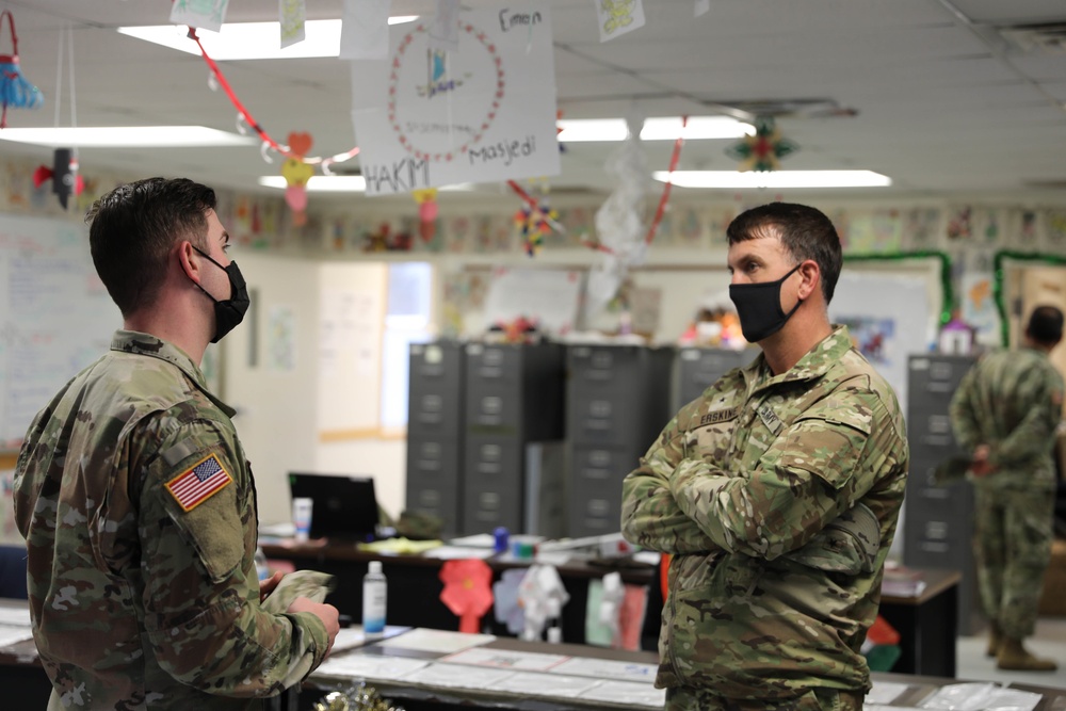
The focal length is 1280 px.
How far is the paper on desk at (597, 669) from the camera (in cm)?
355.4
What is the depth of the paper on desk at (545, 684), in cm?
332.0
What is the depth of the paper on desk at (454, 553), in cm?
544.5
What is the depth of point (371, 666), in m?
3.480
